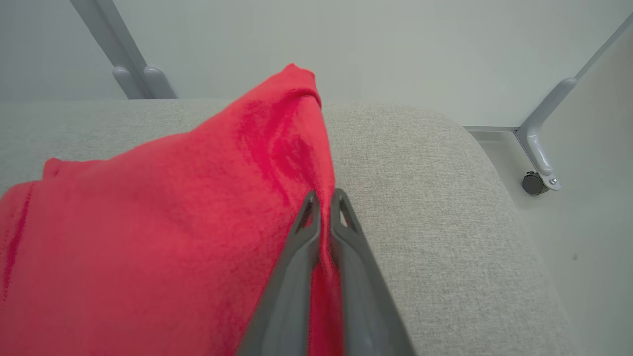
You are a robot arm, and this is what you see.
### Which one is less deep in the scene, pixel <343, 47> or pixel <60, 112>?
pixel <60, 112>

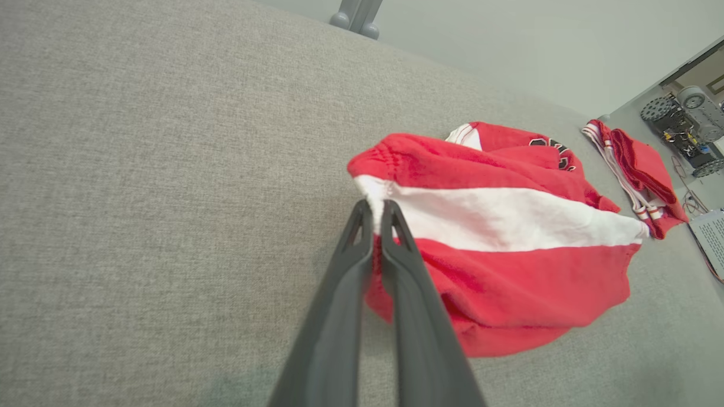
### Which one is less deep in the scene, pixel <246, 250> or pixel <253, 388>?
pixel <253, 388>

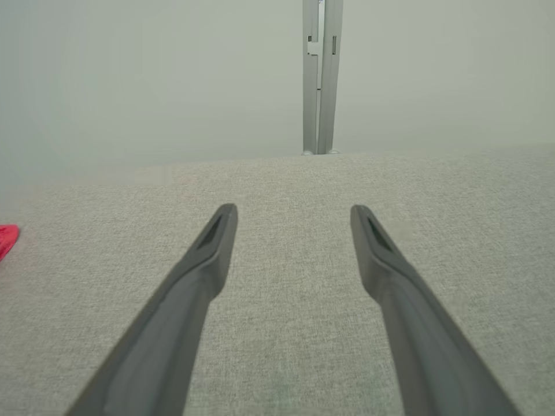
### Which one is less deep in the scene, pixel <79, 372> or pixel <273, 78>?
pixel <79, 372>

